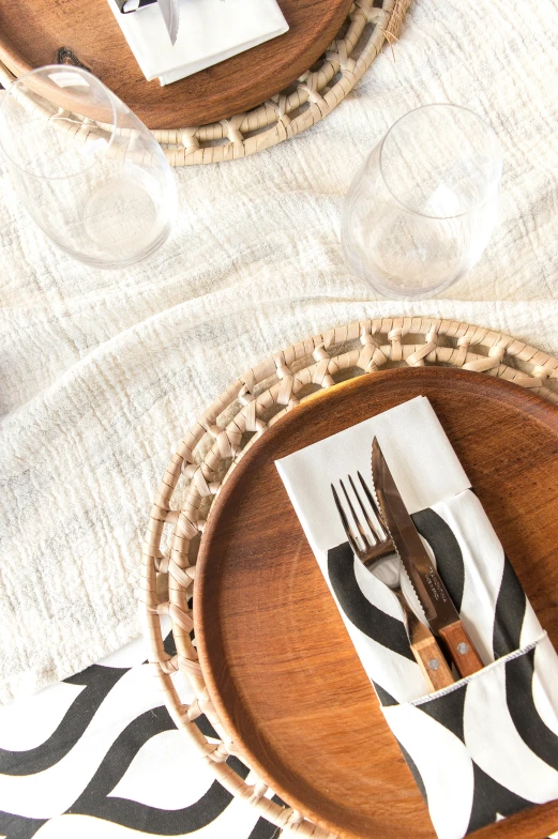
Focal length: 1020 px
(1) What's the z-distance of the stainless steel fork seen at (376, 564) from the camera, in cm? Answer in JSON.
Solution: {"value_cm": 56.4}
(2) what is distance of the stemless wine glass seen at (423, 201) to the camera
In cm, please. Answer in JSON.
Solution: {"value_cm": 62.5}
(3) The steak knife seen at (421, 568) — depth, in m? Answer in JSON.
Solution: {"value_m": 0.559}
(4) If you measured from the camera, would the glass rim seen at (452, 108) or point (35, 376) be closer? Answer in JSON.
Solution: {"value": "glass rim seen at (452, 108)"}
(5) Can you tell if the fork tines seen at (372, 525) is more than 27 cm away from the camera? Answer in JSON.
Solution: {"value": true}
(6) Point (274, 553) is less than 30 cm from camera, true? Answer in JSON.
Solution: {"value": false}
